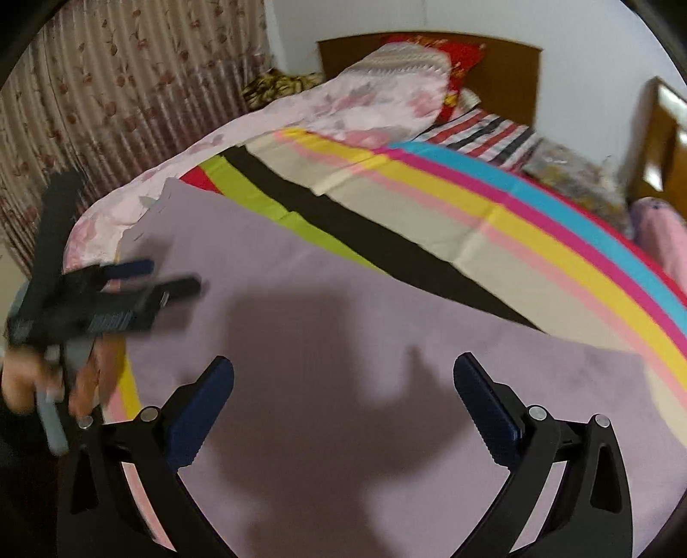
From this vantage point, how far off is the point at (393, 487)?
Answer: 112 mm
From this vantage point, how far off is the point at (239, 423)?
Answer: 140 mm
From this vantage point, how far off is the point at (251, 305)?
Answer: 188 mm
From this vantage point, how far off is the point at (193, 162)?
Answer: 591 mm
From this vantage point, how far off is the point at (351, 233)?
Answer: 247 mm
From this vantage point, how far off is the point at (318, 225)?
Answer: 261 mm
